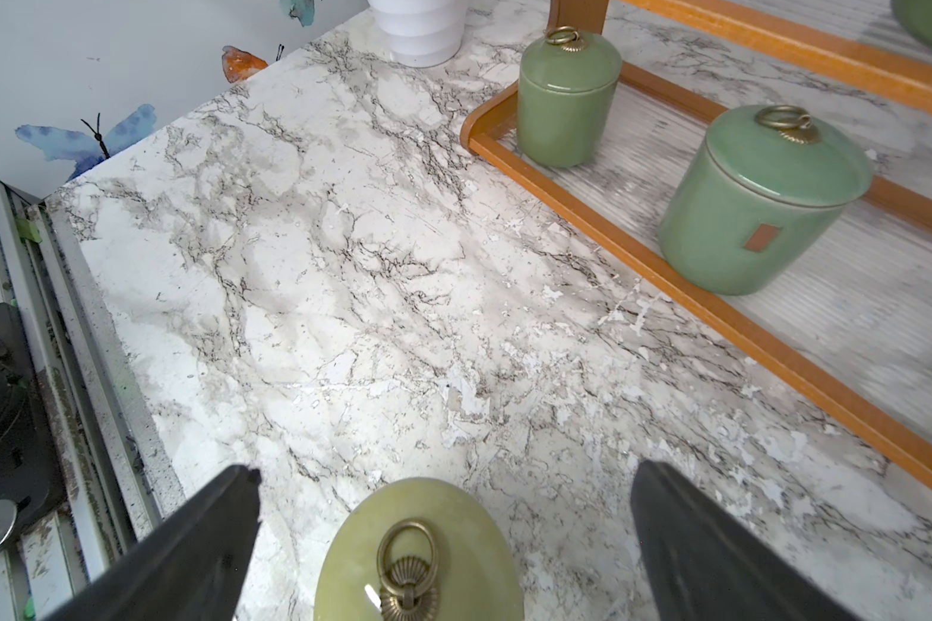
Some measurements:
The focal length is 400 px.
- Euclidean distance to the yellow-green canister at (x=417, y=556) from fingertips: 0.07m
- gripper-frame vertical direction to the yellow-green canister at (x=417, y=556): down
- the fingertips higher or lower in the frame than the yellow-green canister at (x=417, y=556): higher
